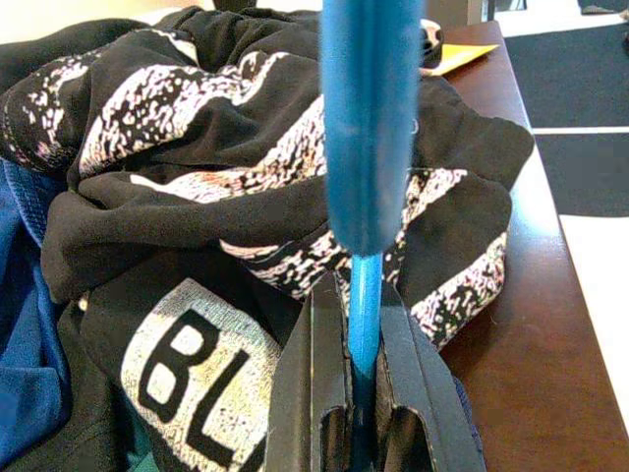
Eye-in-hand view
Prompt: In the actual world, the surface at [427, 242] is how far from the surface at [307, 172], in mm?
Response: 65

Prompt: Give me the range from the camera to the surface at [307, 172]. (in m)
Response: 0.144

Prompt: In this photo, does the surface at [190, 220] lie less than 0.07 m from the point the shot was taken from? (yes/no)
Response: no

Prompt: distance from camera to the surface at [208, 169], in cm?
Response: 14.9

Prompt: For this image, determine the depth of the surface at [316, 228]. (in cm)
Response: 12.1

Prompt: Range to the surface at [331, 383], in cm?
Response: 6.7

